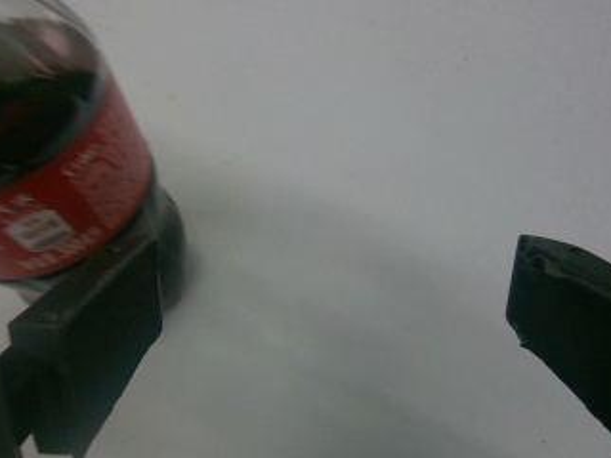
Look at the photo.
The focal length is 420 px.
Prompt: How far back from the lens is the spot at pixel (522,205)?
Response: Measured from the camera, the spot at pixel (522,205) is 197 millimetres away.

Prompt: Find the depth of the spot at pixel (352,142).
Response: The spot at pixel (352,142) sits 215 millimetres from the camera.

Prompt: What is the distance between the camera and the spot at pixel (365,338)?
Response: Relative to the camera, the spot at pixel (365,338) sits at a depth of 163 millimetres.

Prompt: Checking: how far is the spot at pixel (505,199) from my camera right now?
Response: Looking through the camera, the spot at pixel (505,199) is about 198 millimetres away.

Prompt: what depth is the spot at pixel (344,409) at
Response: The depth of the spot at pixel (344,409) is 150 millimetres.

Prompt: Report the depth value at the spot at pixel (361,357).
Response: The camera sees the spot at pixel (361,357) at a depth of 159 millimetres.

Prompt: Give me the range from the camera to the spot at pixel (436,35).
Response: Looking through the camera, the spot at pixel (436,35) is about 260 millimetres away.

